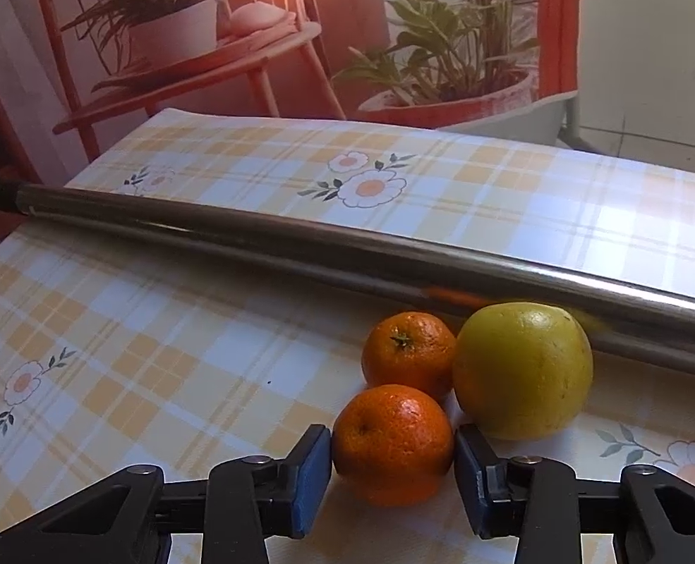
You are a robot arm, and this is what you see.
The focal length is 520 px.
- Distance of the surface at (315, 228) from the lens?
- 9.4 inches.
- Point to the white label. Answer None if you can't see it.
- None
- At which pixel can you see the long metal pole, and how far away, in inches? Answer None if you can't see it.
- (347, 250), 9.0 inches
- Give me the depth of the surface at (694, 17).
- 33.4 inches.
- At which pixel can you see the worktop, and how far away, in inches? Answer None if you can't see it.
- (135, 356), 9.7 inches
